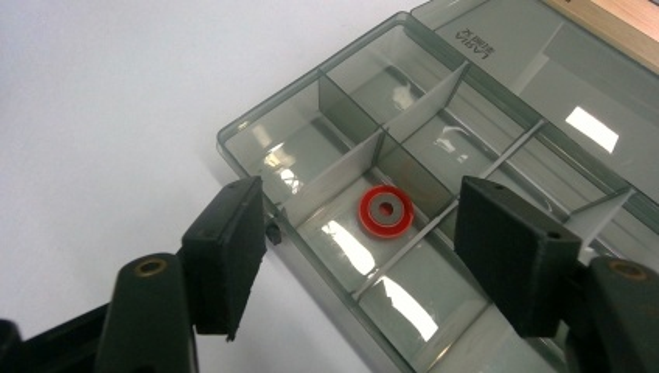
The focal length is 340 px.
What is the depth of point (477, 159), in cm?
20.1
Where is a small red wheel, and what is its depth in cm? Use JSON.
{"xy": [386, 204], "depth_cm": 18.3}
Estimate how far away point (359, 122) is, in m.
0.175
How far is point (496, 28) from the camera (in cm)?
24.1
